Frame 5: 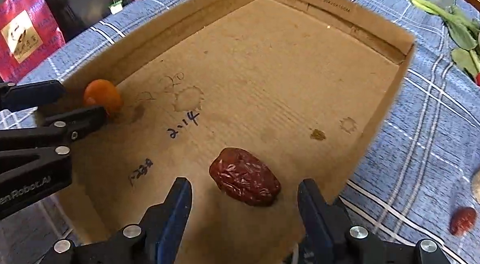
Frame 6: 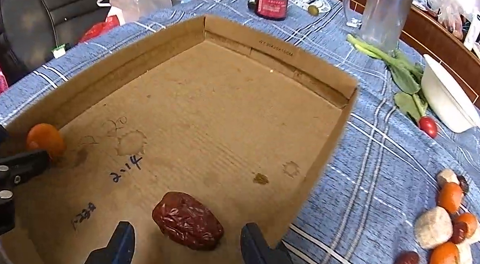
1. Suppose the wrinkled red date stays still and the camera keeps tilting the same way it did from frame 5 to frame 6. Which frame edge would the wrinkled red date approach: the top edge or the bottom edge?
the bottom edge
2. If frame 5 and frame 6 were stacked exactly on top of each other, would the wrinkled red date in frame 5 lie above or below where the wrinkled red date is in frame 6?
above
